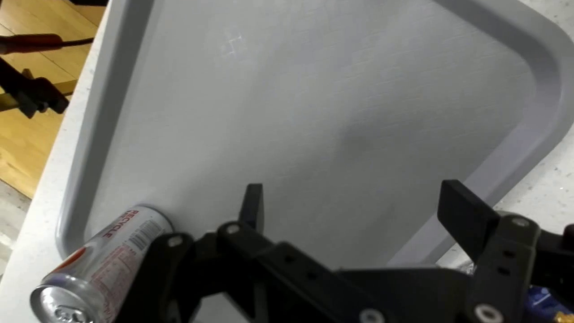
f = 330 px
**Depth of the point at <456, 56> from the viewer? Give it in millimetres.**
Around 215 mm.

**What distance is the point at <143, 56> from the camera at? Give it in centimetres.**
Around 25.5 cm.

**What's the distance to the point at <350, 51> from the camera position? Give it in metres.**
Around 0.226 m.

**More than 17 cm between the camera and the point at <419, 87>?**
Yes.

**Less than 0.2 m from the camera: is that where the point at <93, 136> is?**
No.

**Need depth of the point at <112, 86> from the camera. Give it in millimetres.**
Around 260 mm.

